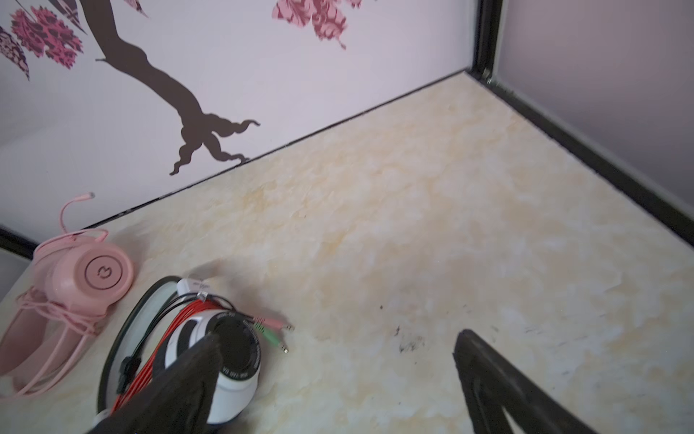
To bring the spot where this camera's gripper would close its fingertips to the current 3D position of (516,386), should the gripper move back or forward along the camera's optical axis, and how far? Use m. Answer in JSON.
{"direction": "back", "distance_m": 0.029}

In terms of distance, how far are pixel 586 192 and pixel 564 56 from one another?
0.207 metres

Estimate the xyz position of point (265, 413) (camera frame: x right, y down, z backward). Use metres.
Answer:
(-0.072, 0.198, -0.247)

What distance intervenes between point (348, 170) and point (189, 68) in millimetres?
353

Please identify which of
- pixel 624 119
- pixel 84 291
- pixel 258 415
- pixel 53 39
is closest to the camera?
pixel 258 415

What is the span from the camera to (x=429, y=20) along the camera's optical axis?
18.41 inches

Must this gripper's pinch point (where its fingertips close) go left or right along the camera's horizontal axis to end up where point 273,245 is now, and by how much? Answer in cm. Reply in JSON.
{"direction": "left", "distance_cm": 9.7}

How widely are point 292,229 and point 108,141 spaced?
18.56 inches

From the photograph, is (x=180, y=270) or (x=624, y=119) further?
(x=180, y=270)

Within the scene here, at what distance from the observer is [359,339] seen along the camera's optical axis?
0.259 metres

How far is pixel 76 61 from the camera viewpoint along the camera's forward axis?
42.5cm

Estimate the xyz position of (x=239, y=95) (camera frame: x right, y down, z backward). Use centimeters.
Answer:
(-20.2, -21.4, -50.6)

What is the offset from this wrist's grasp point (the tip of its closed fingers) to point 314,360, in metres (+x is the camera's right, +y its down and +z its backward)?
(-0.023, 0.106, -0.168)

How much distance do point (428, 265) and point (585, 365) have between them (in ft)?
0.454

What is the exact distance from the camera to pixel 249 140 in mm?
566

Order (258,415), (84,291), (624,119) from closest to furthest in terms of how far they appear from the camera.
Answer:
(258,415), (624,119), (84,291)

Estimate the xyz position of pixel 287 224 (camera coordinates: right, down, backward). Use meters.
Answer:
(-0.080, 0.029, -0.396)

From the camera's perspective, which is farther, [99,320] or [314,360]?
[99,320]

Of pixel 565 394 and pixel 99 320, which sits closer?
pixel 565 394

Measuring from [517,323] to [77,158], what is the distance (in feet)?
2.703

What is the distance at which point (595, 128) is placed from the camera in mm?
338

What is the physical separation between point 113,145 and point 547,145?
2.604ft

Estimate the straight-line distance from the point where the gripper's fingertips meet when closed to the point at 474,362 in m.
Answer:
0.049

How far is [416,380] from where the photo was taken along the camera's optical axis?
0.224 m

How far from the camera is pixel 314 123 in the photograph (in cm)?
55.8

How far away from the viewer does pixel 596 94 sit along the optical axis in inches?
12.71

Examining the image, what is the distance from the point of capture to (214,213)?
0.479 meters
